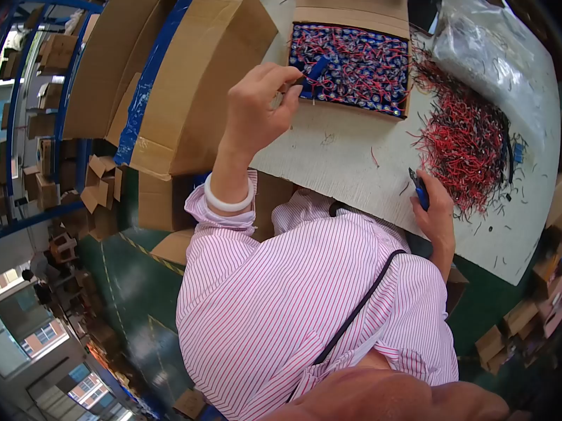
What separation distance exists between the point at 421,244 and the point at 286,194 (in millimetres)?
421

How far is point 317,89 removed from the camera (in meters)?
0.324

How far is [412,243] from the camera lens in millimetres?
464

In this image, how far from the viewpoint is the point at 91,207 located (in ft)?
5.150

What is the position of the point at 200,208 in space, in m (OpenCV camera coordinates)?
(-0.125, -0.003, 0.324)

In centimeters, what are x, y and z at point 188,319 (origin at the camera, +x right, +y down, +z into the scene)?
(-9.1, 10.9, 18.2)

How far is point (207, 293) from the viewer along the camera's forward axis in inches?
7.98

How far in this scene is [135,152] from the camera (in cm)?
28.4

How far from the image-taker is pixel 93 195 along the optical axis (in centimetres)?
152.5

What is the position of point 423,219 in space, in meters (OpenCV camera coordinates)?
(0.235, 0.014, 0.302)

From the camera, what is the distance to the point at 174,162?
0.303m

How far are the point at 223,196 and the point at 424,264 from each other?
29.2 cm

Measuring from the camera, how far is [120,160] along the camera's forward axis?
0.939 feet

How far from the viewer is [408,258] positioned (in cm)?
24.9
